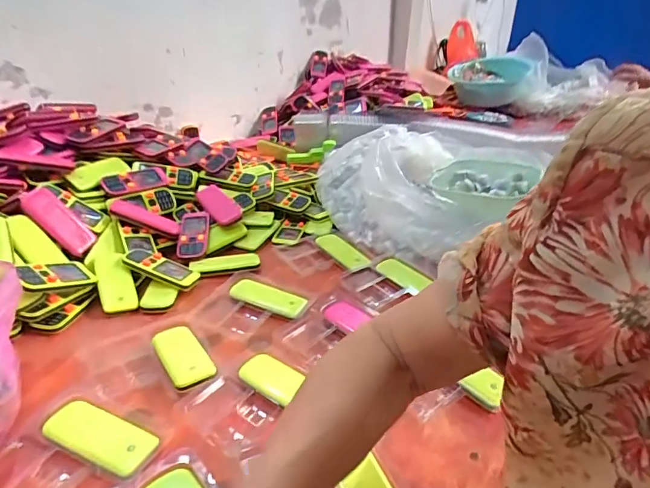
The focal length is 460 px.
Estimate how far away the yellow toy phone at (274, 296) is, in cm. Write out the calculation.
Edge pixels: (232, 285), (303, 311)
True span across the view: about 10.2 cm
Apparent span = sqrt((303 - 232)^2 + (311 - 285)^2) = 76 px
Depth = focal length * true span / apparent span = 460 * 10.2 / 76 = 61.7 cm
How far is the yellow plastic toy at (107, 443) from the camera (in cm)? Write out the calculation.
Edge pixels: (53, 413), (146, 460)
True span across the view: about 9.4 cm
Apparent span = sqrt((146 - 53)^2 + (460 - 413)^2) = 104 px
Depth = focal length * true span / apparent span = 460 * 9.4 / 104 = 41.6 cm
